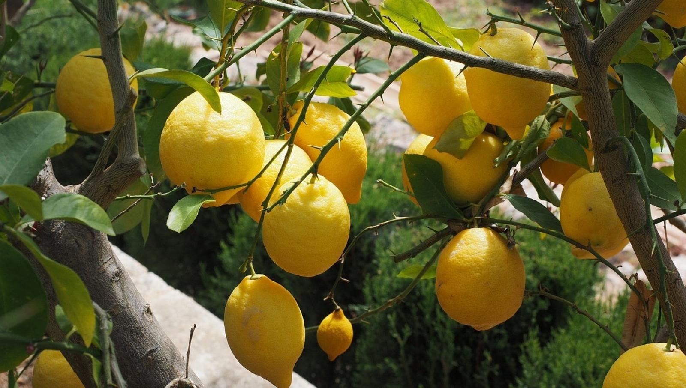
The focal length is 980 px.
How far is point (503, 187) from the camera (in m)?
0.829
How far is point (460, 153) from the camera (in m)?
0.790
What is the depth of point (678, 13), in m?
0.787
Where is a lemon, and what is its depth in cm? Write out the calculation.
Pixel: (212, 145)
Opposite edges: (160, 144), (264, 145)
Size in the image = sqrt((264 - 160)^2 + (145 - 144)^2) = 104 px
Actual size ≈ 7.5 cm
Distance = focal length * actual size / size in the image = 980 * 7.5 / 104 = 70.7 cm
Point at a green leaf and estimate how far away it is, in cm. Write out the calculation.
Pixel: (67, 291)
Opposite edges: (20, 232), (94, 331)
Size in the image = sqrt((94 - 20)^2 + (331 - 232)^2) = 124 px
Actual size ≈ 7.4 cm
Distance = focal length * actual size / size in the image = 980 * 7.4 / 124 = 58.5 cm
